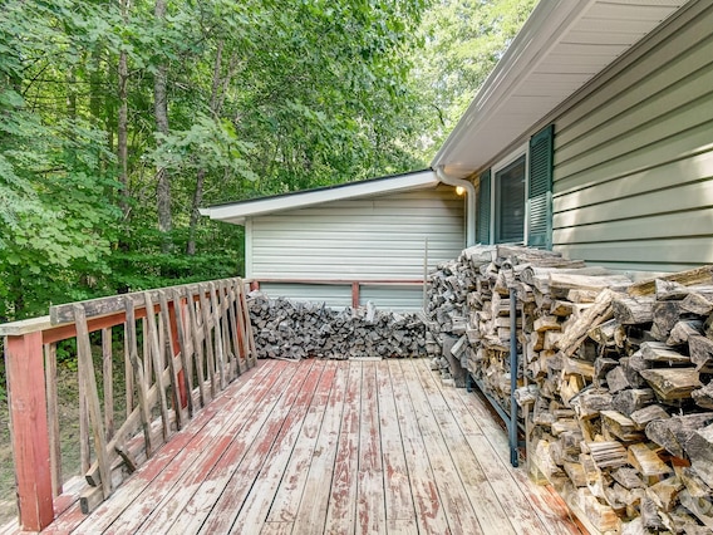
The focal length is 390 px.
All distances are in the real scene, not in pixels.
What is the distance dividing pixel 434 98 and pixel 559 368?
15014 millimetres

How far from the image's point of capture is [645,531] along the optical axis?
1.43 metres

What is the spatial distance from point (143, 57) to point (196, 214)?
3.16 m

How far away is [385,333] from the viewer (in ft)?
18.8

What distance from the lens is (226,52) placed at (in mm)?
7953

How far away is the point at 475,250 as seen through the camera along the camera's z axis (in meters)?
4.09

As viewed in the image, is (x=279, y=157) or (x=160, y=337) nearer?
(x=160, y=337)

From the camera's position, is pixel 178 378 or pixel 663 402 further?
pixel 178 378

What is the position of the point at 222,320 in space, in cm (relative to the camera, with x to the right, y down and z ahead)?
(-154, 62, 460)

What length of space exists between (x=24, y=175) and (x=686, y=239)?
6439 millimetres

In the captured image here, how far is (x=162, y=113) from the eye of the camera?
7.16 m

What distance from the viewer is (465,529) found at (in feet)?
6.57

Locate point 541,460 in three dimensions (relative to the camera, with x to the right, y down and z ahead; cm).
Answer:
(107, 111, 221)

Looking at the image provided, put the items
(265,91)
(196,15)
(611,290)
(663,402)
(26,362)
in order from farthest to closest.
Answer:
(265,91), (196,15), (26,362), (611,290), (663,402)

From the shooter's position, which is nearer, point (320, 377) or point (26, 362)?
point (26, 362)

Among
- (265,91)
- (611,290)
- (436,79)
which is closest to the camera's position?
(611,290)

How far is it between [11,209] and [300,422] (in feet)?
11.7

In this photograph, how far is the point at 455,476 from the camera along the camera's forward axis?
8.21ft

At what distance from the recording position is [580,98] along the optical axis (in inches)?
116

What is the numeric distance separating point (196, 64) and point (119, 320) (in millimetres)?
6705

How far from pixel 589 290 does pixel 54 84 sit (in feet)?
29.3

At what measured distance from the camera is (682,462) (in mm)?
1297

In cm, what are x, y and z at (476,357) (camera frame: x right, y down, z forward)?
(116, 86, 372)
